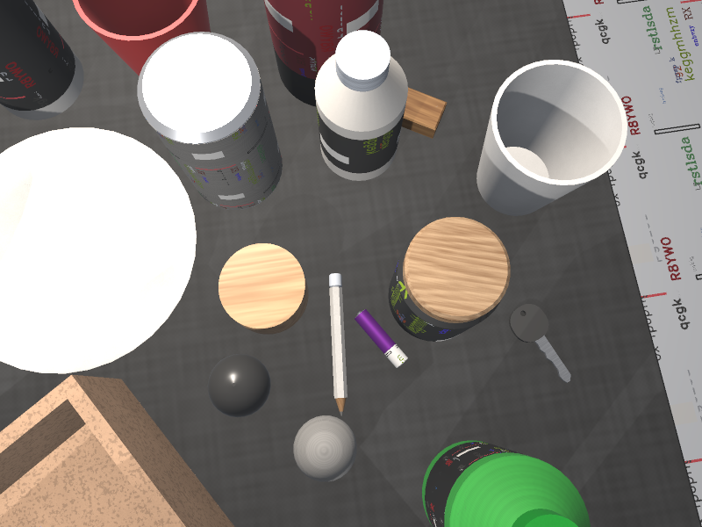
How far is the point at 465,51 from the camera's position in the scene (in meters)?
0.460

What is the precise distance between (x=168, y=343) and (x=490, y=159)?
9.64 inches

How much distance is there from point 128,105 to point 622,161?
3.325 feet

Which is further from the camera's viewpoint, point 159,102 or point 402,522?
point 402,522

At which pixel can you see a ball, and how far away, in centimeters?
(325, 448), 35.7 centimeters

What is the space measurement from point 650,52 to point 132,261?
47.13 inches

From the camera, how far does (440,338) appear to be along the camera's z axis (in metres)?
0.385

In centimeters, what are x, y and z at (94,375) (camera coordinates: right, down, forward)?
(-17.3, 7.5, 40.5)

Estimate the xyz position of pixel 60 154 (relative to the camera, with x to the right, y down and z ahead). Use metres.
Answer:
(-0.205, -0.077, 0.425)

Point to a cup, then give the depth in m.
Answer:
(548, 135), 0.413 m

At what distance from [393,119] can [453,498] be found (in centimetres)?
21.2

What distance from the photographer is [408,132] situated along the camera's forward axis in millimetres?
445

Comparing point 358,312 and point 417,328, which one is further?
point 358,312

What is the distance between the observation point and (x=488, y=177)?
0.393 metres

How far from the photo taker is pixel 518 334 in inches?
16.11

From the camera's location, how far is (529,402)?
1.321 feet

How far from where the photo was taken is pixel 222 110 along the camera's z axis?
315mm

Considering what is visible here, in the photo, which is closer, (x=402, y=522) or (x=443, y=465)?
(x=443, y=465)

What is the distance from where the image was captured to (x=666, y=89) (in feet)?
3.977
